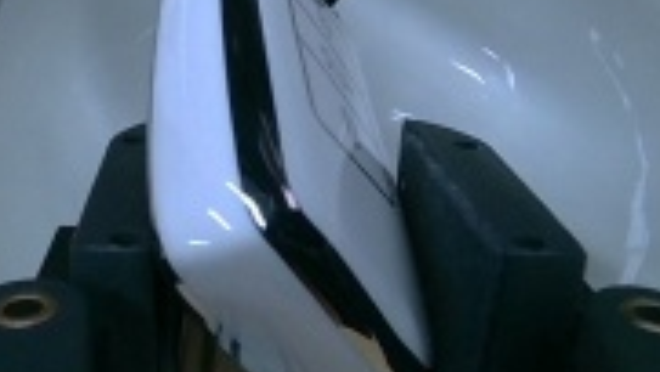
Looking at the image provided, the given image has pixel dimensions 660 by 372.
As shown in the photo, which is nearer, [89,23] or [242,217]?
[242,217]

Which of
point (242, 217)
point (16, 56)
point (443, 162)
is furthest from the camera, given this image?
point (16, 56)

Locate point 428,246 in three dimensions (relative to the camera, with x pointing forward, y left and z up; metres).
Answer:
(0.089, -0.010, -0.007)

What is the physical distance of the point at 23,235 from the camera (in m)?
0.13

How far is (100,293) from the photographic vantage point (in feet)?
0.24

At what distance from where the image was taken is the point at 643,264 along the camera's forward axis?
0.14m

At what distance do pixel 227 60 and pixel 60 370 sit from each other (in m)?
0.03

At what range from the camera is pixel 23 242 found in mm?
129

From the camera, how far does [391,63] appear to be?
0.17m

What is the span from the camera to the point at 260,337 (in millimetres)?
75

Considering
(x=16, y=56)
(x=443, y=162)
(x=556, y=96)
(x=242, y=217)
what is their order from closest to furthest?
(x=242, y=217) < (x=443, y=162) < (x=16, y=56) < (x=556, y=96)

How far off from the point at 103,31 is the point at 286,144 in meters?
0.09

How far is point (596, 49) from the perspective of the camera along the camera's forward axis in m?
0.15

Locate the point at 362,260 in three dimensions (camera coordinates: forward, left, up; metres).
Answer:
(0.079, -0.003, -0.007)

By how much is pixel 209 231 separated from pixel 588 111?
105mm

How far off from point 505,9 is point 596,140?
0.03 meters

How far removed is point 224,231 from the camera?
0.07 meters

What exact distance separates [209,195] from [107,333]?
0.02 meters

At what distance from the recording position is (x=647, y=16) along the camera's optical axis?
0.14 m

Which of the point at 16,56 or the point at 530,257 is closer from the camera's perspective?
the point at 530,257

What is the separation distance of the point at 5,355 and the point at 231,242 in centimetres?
2.1

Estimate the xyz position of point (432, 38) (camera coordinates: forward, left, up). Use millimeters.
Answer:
(167, -21, 31)

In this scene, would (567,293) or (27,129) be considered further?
(27,129)
